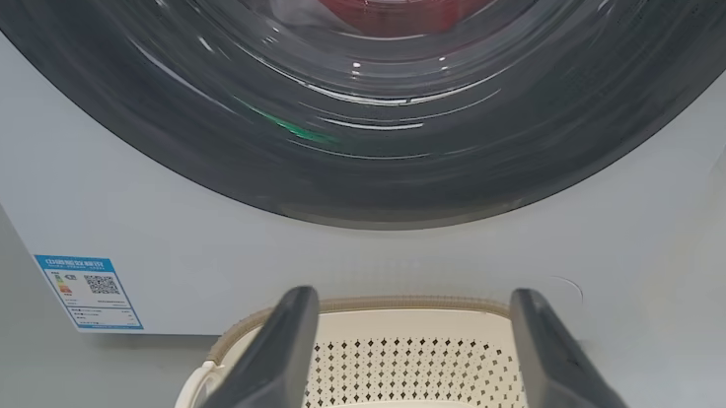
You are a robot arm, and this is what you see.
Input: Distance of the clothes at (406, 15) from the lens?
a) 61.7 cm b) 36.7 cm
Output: b) 36.7 cm
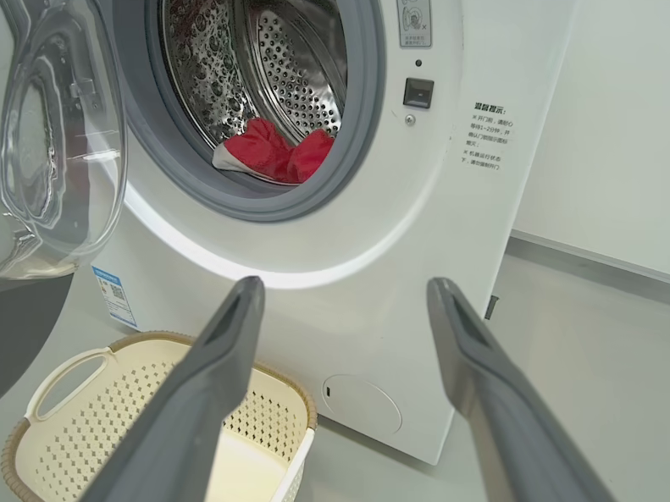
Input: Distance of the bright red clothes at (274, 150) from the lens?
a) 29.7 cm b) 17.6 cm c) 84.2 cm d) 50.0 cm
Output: d) 50.0 cm
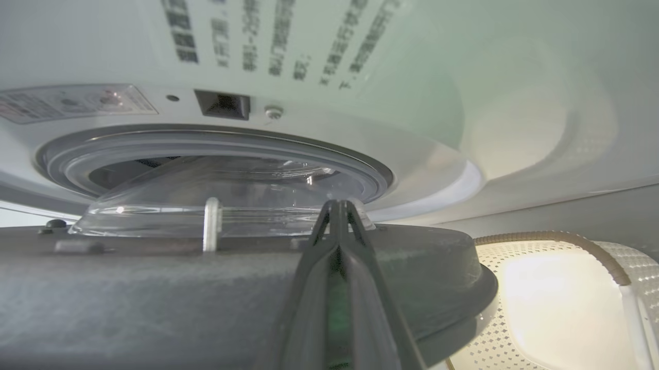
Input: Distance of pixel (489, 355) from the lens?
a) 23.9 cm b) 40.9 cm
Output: b) 40.9 cm
